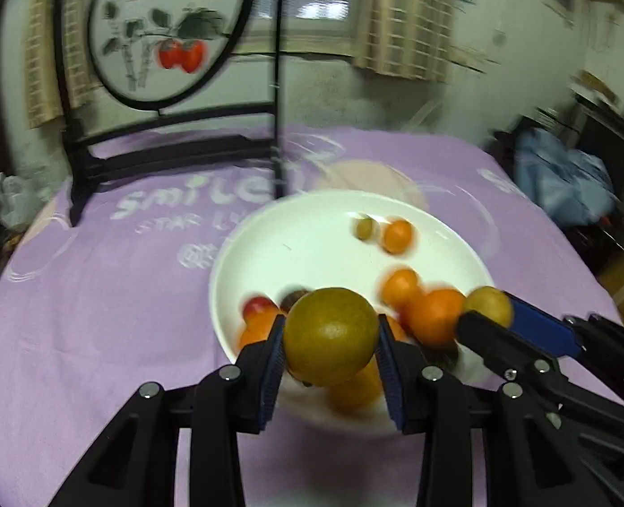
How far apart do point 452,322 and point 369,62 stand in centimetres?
84.5

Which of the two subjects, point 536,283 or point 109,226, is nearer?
point 536,283

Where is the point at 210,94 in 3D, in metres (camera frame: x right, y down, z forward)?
(-0.367, -0.557, 0.813)

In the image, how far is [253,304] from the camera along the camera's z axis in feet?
0.66

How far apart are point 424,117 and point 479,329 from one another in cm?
110.6

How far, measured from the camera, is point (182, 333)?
0.21 metres

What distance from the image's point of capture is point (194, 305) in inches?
9.13

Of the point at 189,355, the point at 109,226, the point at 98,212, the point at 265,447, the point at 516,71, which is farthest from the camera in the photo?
the point at 516,71

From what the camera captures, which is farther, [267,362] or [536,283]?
[536,283]

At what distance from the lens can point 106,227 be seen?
11.69 inches

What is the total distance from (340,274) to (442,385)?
0.20 meters

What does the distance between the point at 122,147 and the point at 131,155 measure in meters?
0.14

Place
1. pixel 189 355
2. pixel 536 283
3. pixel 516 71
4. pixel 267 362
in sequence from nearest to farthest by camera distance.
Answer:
1. pixel 267 362
2. pixel 189 355
3. pixel 536 283
4. pixel 516 71

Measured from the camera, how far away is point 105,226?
11.80 inches

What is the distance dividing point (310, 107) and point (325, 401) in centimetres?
97.8

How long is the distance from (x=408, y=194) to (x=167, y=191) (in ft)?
1.11

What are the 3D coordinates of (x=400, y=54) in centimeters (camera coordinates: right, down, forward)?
(24.8, -58.3, 62.2)

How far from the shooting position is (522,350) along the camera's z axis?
0.08 metres

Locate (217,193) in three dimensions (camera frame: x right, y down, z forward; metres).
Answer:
(-0.126, -0.079, 0.346)

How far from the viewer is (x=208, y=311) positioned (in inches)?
8.99

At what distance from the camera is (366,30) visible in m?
0.62

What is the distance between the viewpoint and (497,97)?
881 mm

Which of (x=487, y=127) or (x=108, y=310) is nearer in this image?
(x=108, y=310)
